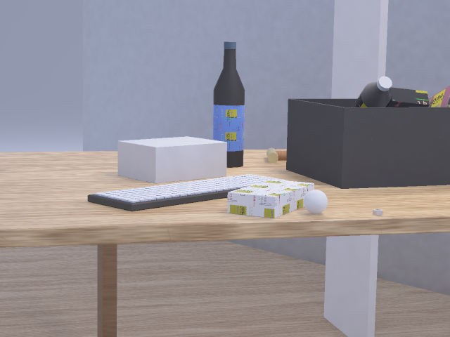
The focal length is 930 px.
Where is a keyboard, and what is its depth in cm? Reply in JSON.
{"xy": [174, 193], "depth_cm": 174.1}
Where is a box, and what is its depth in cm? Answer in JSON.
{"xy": [171, 159], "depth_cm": 198.6}
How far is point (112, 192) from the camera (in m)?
1.73
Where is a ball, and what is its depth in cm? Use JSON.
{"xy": [316, 201], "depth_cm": 162.6}
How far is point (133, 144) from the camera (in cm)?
201.5
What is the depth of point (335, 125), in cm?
196.1
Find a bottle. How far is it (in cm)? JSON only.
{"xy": [230, 108], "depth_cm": 222.3}
